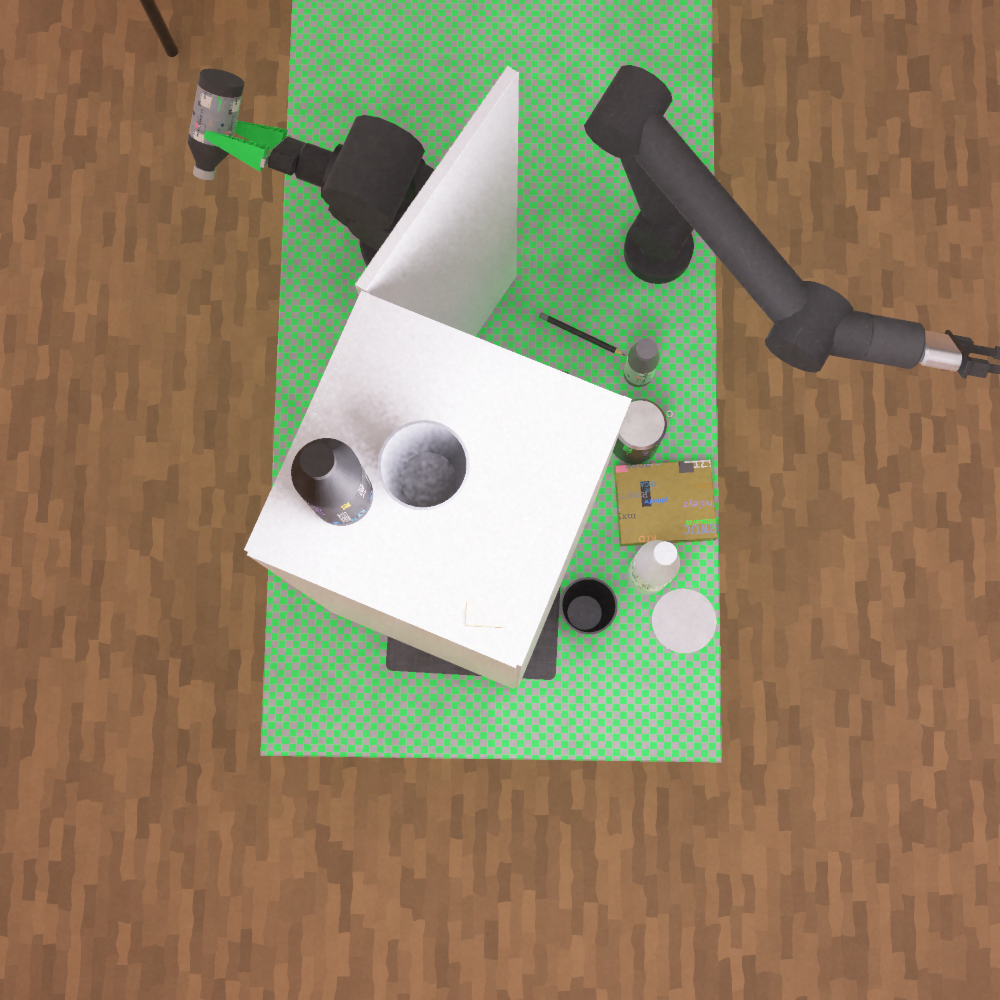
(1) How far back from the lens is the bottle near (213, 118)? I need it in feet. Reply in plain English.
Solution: 6.2ft or so.
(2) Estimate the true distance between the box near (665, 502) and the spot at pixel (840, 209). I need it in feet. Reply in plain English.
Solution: Roughly 4.2ft.
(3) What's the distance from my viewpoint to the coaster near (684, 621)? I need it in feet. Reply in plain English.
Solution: It's roughly 6.5ft from the lens.
